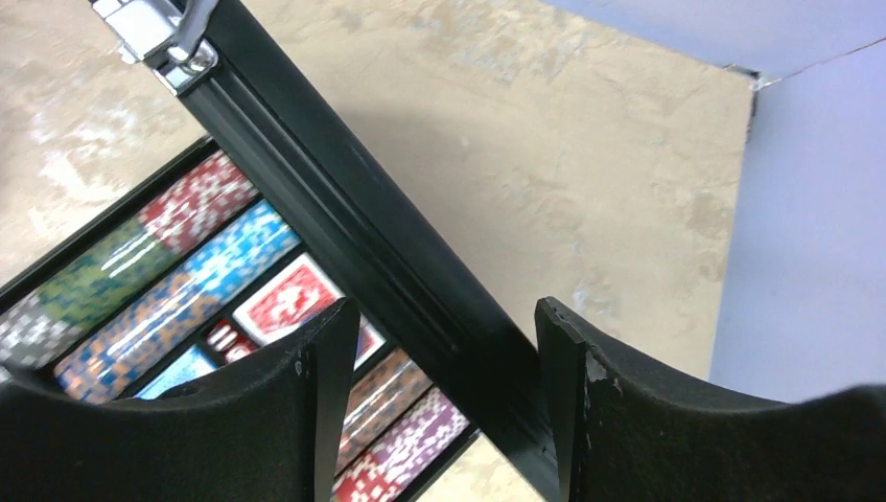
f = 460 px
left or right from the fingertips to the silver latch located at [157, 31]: left
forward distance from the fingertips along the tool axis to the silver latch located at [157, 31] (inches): 1.1
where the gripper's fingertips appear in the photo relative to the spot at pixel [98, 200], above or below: below
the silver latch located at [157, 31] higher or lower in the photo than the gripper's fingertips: higher
